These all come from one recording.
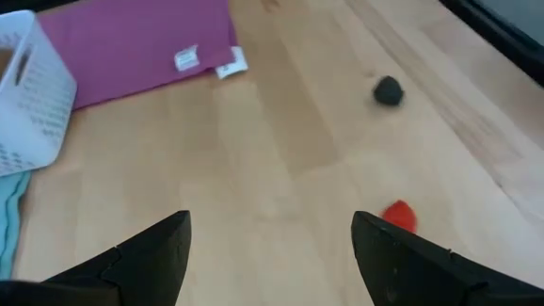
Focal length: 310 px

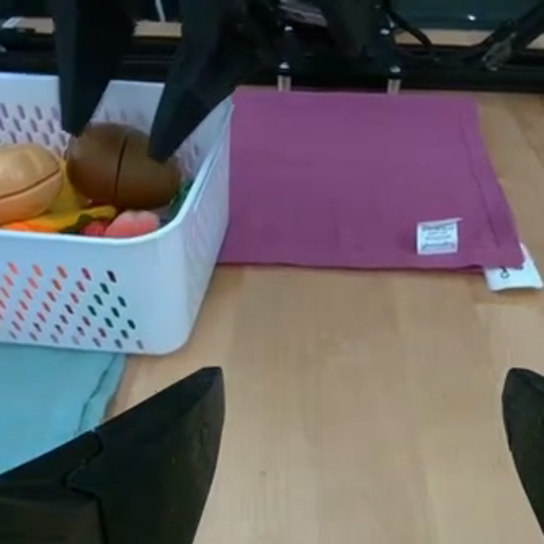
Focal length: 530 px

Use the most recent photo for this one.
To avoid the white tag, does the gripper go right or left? left
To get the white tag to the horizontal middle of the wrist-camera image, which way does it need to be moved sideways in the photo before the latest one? right
